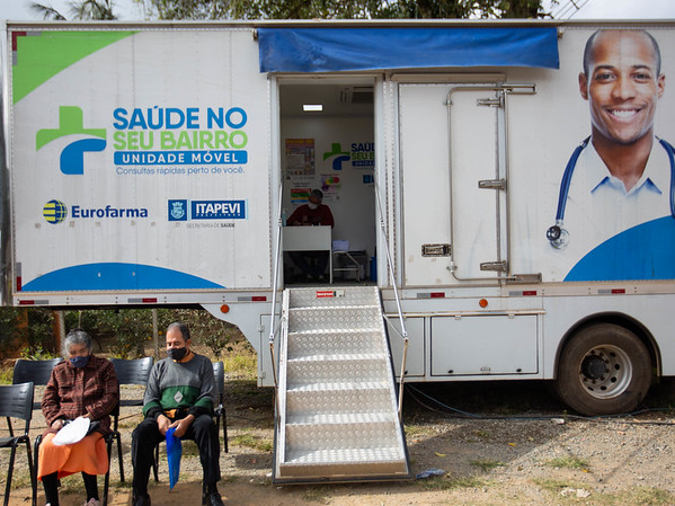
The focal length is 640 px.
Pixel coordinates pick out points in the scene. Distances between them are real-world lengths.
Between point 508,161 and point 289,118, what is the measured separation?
11.1 feet

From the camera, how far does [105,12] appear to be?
48.4 ft

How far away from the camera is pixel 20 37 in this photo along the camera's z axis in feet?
19.6

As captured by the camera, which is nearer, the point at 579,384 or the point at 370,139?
the point at 579,384

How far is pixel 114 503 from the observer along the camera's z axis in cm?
451

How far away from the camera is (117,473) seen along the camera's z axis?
5.14 metres

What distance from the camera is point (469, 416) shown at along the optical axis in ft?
21.4

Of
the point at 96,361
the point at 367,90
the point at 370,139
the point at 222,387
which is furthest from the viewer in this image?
the point at 370,139

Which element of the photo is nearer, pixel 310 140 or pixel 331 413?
pixel 331 413

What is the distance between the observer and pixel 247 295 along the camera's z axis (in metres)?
6.03

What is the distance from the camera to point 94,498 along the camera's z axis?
4251 millimetres

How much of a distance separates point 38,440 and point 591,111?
217 inches

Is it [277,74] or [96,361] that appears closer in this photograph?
[96,361]

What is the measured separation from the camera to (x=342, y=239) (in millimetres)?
8578

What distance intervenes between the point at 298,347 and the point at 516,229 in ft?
7.83

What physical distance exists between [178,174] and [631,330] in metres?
4.67

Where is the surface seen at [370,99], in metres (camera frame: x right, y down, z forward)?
(0.39, -1.81, 7.69)

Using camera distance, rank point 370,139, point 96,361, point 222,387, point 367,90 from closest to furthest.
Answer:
point 96,361, point 222,387, point 367,90, point 370,139

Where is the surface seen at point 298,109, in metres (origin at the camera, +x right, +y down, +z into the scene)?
(-0.50, -1.80, 8.17)

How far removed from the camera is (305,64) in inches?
238

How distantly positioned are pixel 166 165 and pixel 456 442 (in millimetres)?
3662

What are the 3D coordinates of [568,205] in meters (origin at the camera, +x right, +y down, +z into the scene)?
(2.22, -0.45, 6.21)

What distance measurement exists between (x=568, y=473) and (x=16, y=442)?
4019 millimetres
